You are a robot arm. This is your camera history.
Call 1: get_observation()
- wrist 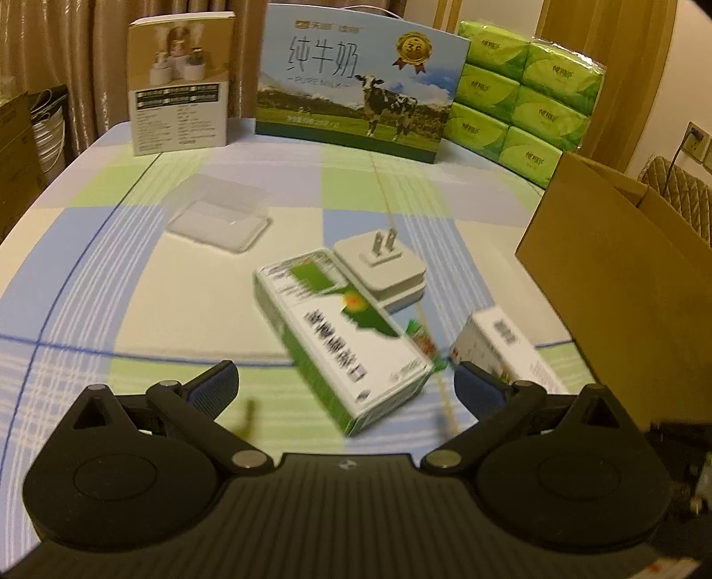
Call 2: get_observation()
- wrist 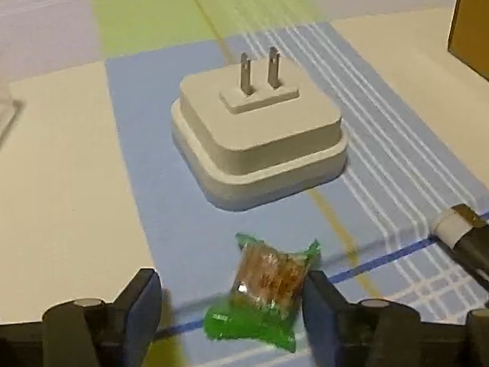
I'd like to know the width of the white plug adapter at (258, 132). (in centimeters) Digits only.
6.3

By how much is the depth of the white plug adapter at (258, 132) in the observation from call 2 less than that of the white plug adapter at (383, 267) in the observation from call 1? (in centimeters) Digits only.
3.8

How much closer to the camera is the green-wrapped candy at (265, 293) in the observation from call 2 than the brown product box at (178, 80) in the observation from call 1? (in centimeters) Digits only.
14.7

